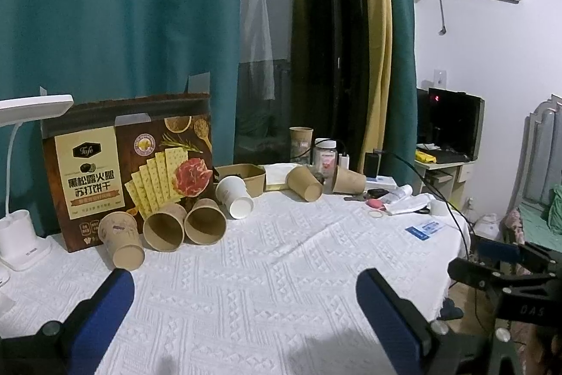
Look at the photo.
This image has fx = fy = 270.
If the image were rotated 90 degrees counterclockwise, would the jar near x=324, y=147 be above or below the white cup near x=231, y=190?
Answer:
above
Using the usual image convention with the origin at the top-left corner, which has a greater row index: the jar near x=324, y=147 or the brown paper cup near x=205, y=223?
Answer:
the brown paper cup
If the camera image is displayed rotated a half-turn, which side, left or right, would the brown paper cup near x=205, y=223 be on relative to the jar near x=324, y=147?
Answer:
right
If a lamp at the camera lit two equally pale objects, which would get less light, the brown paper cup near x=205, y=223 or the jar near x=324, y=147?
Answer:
the jar
